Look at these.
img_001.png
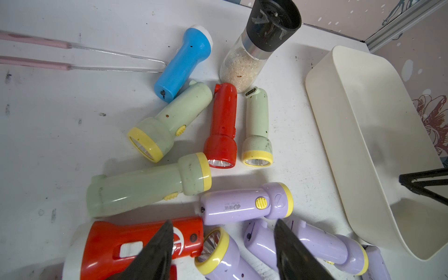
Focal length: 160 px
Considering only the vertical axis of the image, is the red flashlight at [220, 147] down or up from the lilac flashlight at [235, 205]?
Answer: Up.
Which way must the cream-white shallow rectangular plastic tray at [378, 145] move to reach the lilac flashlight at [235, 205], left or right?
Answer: Left.
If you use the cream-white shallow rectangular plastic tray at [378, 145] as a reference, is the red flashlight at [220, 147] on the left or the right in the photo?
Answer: Left.
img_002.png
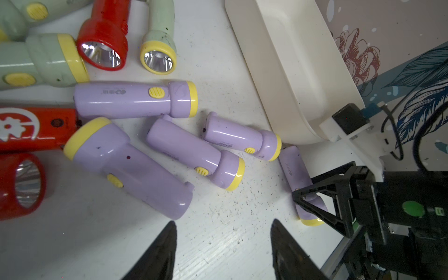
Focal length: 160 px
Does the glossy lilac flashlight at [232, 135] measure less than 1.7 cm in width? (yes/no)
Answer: No.
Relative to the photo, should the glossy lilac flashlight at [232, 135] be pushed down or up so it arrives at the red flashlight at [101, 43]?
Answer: Up.
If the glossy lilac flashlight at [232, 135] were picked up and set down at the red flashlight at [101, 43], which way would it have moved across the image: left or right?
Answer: Left.
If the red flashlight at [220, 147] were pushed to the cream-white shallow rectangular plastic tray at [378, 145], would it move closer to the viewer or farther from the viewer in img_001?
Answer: Farther.
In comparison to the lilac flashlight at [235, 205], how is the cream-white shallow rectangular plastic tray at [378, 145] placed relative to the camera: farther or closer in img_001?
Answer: Farther.
